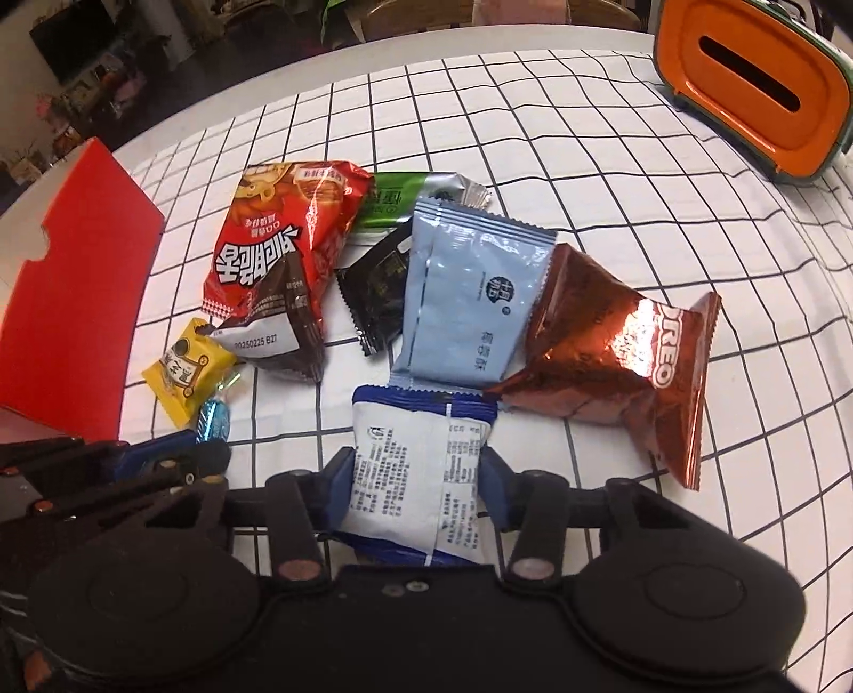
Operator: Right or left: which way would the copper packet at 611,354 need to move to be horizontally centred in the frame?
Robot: left
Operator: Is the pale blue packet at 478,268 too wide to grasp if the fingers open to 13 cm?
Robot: no
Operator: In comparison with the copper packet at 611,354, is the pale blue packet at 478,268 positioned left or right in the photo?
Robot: left
